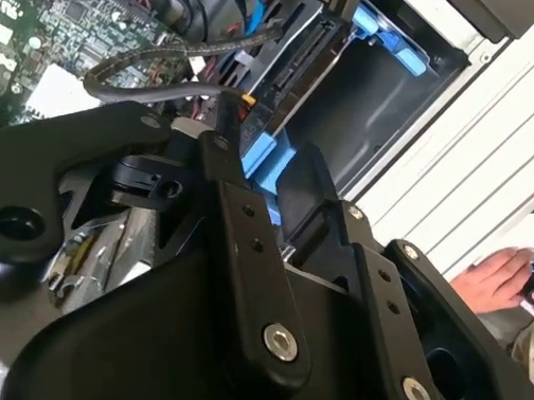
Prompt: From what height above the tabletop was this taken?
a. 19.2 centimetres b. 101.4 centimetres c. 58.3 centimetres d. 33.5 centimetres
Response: d. 33.5 centimetres

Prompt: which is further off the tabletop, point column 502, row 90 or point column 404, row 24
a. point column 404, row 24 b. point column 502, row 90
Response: a. point column 404, row 24

